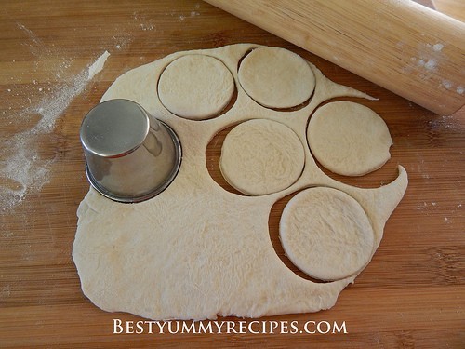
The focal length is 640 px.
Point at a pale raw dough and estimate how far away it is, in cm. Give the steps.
Pixel: (206, 222)
Opposite edges: (81, 281), (399, 167)
Size in pixels = √((399 - 81)² + (281 - 167)²) = 338 px
Actual size ≈ 26.7 cm
Distance from the camera = focal length · actual size / size in pixels = 640 · 26.7 / 338 = 50.6 cm
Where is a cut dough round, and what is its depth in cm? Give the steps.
Pixel: (326, 234)
Opposite edges: (289, 201), (363, 266)
Size in pixels = √((363 - 289)² + (266 - 201)²) = 98 px
Actual size ≈ 7.8 cm
Distance from the camera = focal length · actual size / size in pixels = 640 · 7.8 / 98 = 50.9 cm
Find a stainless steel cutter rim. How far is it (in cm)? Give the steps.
Pixel: (150, 193)
Opposite edges: (105, 196), (181, 155)
Size in pixels = √((181 - 105)² + (196 - 155)²) = 86 px
Actual size ≈ 7.1 cm
Distance from the camera = focal length · actual size / size in pixels = 640 · 7.1 / 86 = 52.8 cm
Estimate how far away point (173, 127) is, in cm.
55.3
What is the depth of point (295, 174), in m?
0.532
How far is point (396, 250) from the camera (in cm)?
51.7
